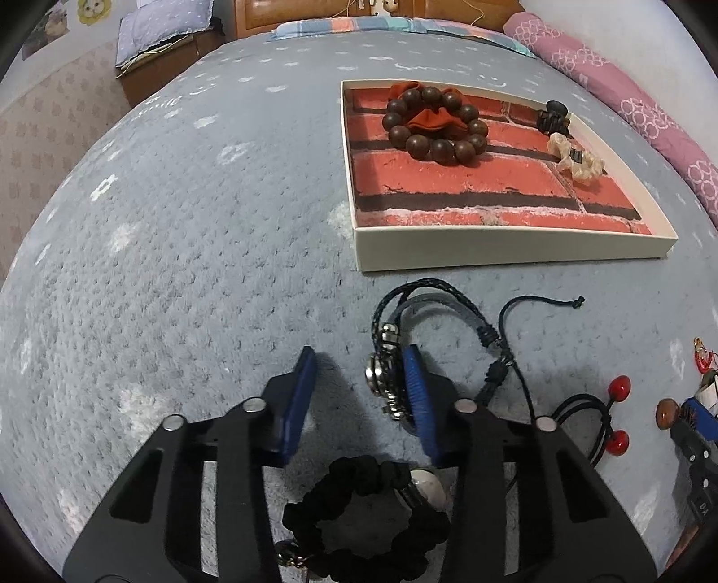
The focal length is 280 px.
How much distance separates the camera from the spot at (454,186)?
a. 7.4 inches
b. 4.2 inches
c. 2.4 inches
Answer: a.
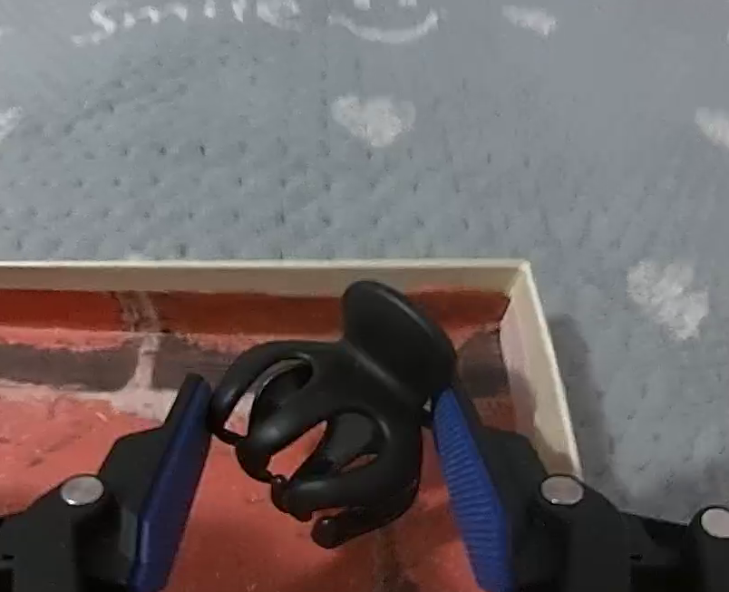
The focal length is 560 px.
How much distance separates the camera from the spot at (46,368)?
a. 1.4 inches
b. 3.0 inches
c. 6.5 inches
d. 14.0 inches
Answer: c.
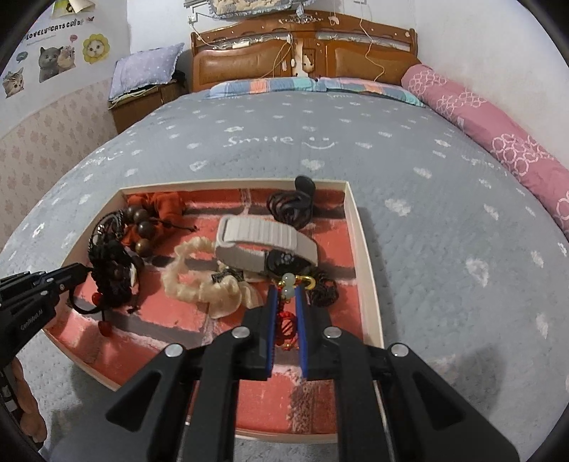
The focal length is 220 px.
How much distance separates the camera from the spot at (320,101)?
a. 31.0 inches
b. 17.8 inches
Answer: a.
